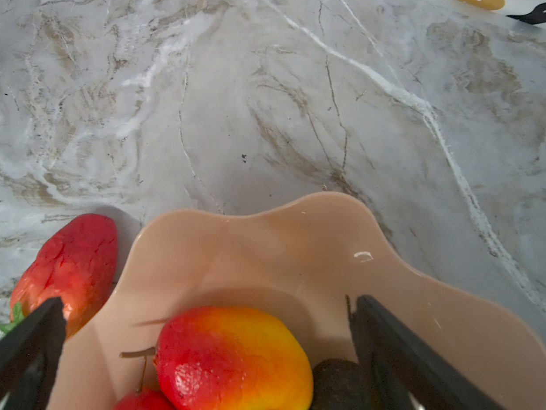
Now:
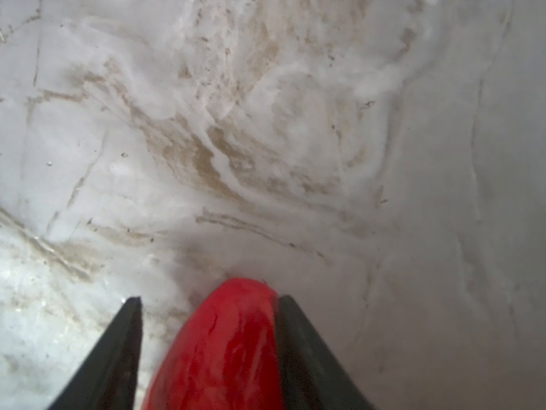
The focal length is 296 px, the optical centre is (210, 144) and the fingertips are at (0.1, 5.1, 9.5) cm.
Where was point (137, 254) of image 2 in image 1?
[10, 250]
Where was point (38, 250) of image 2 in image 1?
out of view
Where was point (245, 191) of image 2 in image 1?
[66, 199]
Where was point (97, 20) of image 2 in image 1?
out of view
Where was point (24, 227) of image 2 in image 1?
out of view
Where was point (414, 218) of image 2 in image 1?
[159, 185]
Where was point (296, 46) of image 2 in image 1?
[84, 124]
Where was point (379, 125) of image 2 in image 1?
[132, 146]
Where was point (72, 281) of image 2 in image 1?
out of view
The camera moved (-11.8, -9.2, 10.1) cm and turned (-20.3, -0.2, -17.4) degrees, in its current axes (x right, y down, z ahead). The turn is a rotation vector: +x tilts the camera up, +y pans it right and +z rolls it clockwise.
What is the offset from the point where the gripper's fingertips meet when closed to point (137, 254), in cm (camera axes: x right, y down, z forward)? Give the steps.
Match in image 1: (10, 250)
Lens distortion: small
Without the rotation = (10, 250) rotated by (20.3, 0.2, 17.4) degrees = (10, 81)
Parallax in y = 81 - 254 = -173 px
Pixels from centre = 81 - 144 = -63 px
Depth = (focal length * move down - pixels from centre * move ahead) / parallax = (296 * (-9.2) - (-63) * 10.1) / (-173) = (-2723.2 - (-636.3)) / (-173) = -2086.9 / (-173) = 12.1 cm
Right of the camera ≈ -2.9 cm
Down from the camera ≈ 4.2 cm
From the fingertips = (right, down, depth) - fingertips = (-2.9, 4.2, 12.1) - (0.1, 5.1, 9.5) = (-3.0, -0.9, 2.6) cm
Would closing now pinch that exact spot? no
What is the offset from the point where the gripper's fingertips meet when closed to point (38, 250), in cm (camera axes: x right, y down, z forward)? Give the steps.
Match in image 1: out of view, so can't triangulate
Depth by eye ≈ 11.6 cm
Right of the camera ≈ -6.7 cm
Down from the camera ≈ 3.9 cm
From the fingertips = (right, down, depth) - fingertips = (-6.7, 3.9, 11.6) - (0.1, 5.1, 9.5) = (-6.8, -1.2, 2.1) cm
Would closing now pinch that exact spot? no
